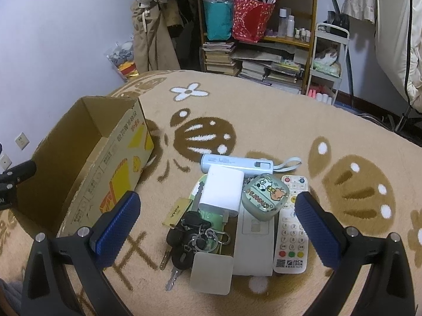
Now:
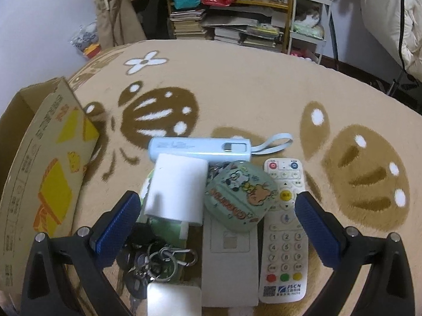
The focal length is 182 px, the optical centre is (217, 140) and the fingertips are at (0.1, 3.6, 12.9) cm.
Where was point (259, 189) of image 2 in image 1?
[278, 191]
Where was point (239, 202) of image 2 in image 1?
[265, 197]
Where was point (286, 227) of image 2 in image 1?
[294, 220]
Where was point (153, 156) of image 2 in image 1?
[204, 167]
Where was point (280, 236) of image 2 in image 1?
[289, 225]
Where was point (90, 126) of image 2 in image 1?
[149, 139]
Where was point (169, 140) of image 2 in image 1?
[217, 156]
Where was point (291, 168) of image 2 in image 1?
[300, 182]
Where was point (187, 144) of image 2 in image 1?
[229, 160]
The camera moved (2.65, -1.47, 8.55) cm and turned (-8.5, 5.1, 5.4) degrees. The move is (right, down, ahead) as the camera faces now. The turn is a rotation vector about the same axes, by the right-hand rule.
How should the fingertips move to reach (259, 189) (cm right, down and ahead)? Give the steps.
Match in image 1: (278, 191)
Lens distortion: too large to triangulate
Estimated depth ≈ 14.1 cm
Right of the camera ≈ 3.4 cm
Down from the camera ≈ 4.0 cm
Offset = (right, down, depth) - fingertips = (3.4, 4.0, 14.1) - (0.1, 3.6, 12.9) = (3.3, 0.4, 1.2) cm
Would the fingertips close on that exact spot? maybe
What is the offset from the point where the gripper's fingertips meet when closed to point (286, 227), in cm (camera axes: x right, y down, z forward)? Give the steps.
Match in image 1: (294, 220)
Lens distortion: significant, but it mostly cancels in the depth
Without the rotation = (294, 220) rotated by (8.5, -5.1, -5.4) degrees = (278, 181)
Parallax in y = 181 - 227 = -46 px
Pixels from centre = 181 - 140 = 41 px
Depth = (focal length · move down - pixels from centre · move ahead) / parallax = (182 · (-1.47) - 41 · 8.55) / (-46) = (-267.54 - 350.55) / (-46) = -618.09 / (-46) = 13.4 cm
Right of the camera ≈ 5.9 cm
Down from the camera ≈ 7.4 cm
Offset = (right, down, depth) - fingertips = (5.9, 7.4, 13.4) - (0.1, 3.6, 12.9) = (5.8, 3.8, 0.5) cm
Would the fingertips close on that exact spot? no
